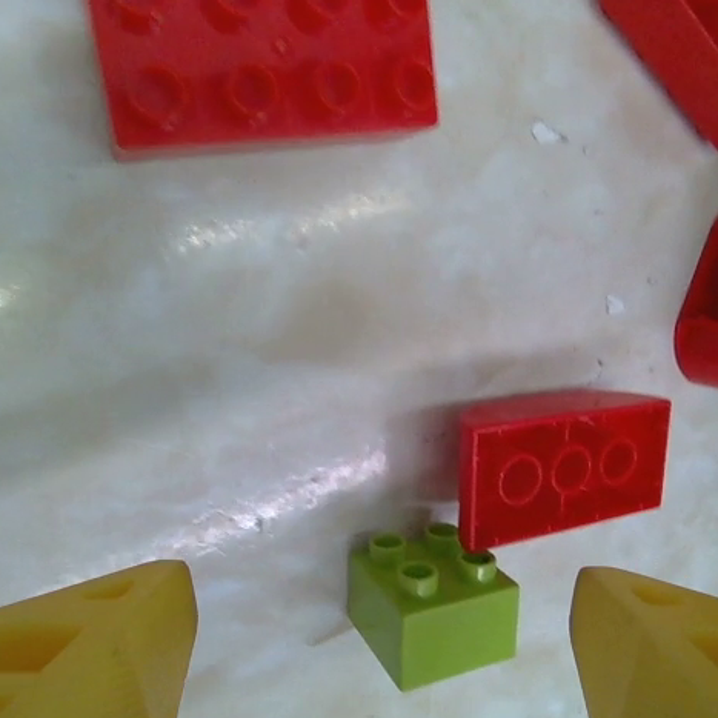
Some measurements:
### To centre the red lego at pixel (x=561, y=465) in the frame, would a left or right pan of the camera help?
Right.

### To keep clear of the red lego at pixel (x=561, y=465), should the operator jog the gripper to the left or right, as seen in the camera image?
Left.

